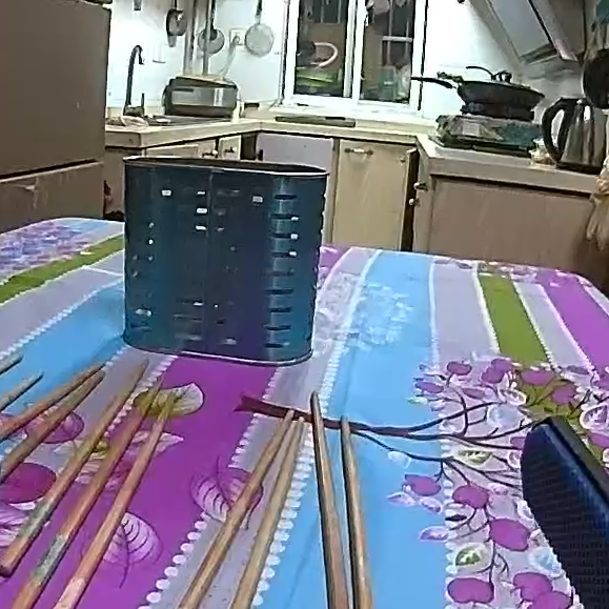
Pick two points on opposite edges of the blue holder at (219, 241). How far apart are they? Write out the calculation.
True span ≈ 14.4 cm
Edges: (125, 256), (317, 265)
Span in the image = √((317 - 125)² + (265 - 256)²) = 192 px
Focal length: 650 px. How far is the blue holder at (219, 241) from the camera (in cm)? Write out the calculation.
Depth = focal length × true span / span in the image = 650 × 14.4 / 192 = 48.8 cm
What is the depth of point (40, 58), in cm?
115.0
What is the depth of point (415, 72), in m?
3.546
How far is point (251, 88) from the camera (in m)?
3.636
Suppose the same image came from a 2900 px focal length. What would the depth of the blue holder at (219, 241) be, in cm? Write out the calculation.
Depth = focal length × true span / span in the image = 2900 × 14.4 / 192 = 217.5 cm
